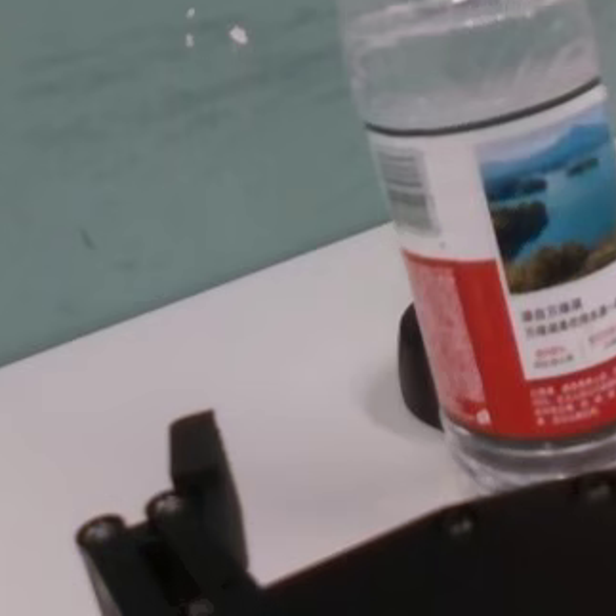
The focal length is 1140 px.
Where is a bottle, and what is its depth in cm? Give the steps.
Position in the image: (462, 14)
Endpoints: (363, 118), (598, 70)
Span in the image = √((598 - 363)² + (118 - 70)²) = 240 px
Real span ≈ 6.0 cm
Distance from the camera = focal length · real span / span in the image = 1140 · 6.0 / 240 = 28.5 cm
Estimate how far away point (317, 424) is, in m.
0.431
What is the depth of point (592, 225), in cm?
29.2
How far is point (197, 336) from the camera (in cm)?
54.2
